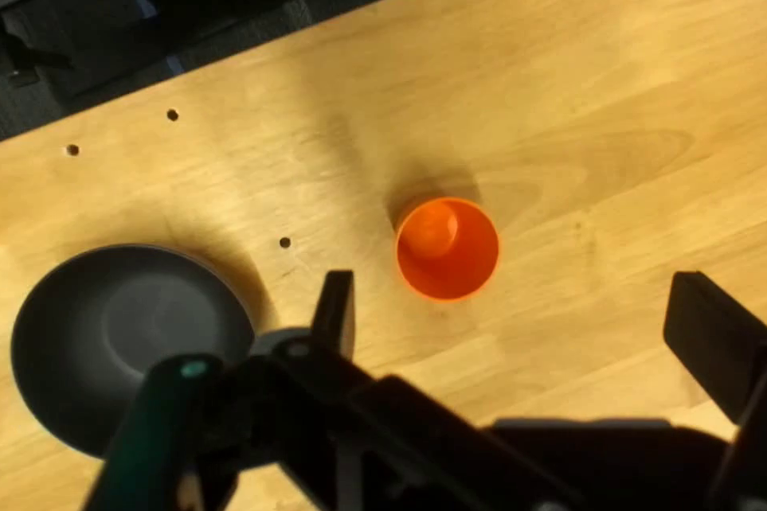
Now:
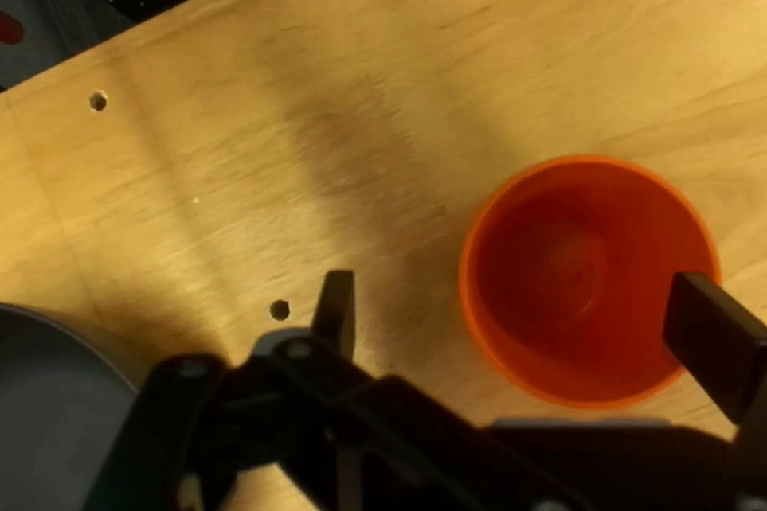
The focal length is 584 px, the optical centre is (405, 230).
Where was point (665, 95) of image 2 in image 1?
[499, 139]
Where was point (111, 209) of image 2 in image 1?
[183, 181]
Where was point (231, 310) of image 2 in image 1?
[257, 241]
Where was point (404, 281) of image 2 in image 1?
[356, 230]
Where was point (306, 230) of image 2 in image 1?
[302, 200]
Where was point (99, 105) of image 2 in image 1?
[173, 117]
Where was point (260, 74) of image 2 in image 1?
[277, 107]
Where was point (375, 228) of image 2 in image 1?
[341, 200]
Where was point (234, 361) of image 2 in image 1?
[259, 269]
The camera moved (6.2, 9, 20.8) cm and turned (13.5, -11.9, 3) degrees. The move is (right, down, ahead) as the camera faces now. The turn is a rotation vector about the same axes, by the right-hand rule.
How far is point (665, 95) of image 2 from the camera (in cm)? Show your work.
Match in image 1: (499, 139)
Lens distortion: small
With the camera's turn undone = (499, 139) rotated by (-13.5, 11.9, -3) degrees = (627, 268)
Shift in y = 268 - 95 = 173 px
Pixels from centre = 268 - 230 = 38 px
Depth = (focal length × move down - pixels from centre × move ahead) / shift = (584 × 9 - 38 × 20.8) / 173 = (5256 - 790.4) / 173 = 4465.6 / 173 = 25.8 cm
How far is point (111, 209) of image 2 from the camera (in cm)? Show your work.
Match in image 1: (183, 181)
Lens distortion: small
With the camera's turn undone = (183, 181) rotated by (-13.5, 11.9, -3) degrees = (314, 327)
Shift in x = 314 - 111 = 203 px
Pixels from centre = 314 - 405 = -91 px
Depth = (focal length × move right - pixels from centre × move ahead) / shift = (584 × 6.2 - (-91) × 20.8) / 203 = (3620.8 - (-1892.8)) / 203 = 5513.6 / 203 = 27.2 cm
